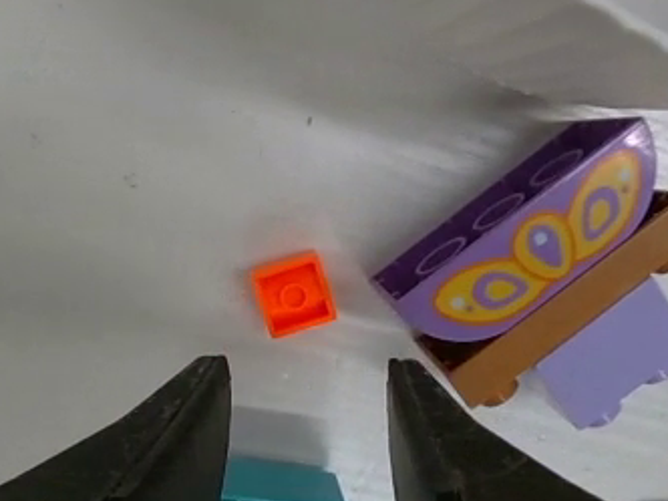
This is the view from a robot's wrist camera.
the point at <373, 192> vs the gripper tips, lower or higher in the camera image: Higher.
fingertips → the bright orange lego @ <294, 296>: 3.6 centimeters.
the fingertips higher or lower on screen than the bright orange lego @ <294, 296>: Lower.
